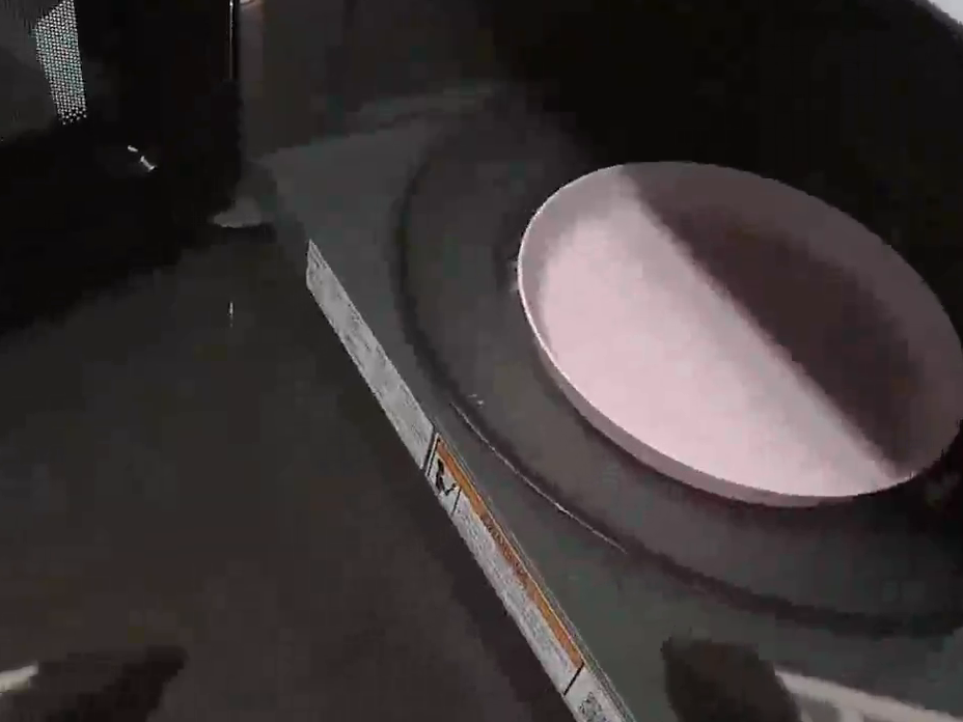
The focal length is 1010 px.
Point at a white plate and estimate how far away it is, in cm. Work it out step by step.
Location: (735, 328)
Opposite edges: (528, 229), (951, 440)
Apparent span = √((951 - 528)² + (440 - 229)²) = 473 px
Actual span ≈ 18.3 cm
Depth = focal length × actual span / apparent span = 1010 × 18.3 / 473 = 39.1 cm
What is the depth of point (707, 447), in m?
0.35
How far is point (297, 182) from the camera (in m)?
0.46
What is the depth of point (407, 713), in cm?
35.0
